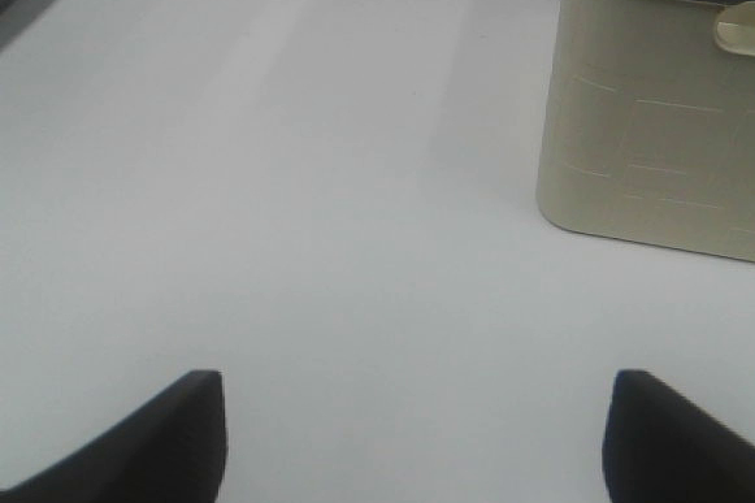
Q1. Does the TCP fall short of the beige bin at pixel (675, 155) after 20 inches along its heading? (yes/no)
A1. no

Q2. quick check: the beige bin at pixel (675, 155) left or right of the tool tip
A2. right

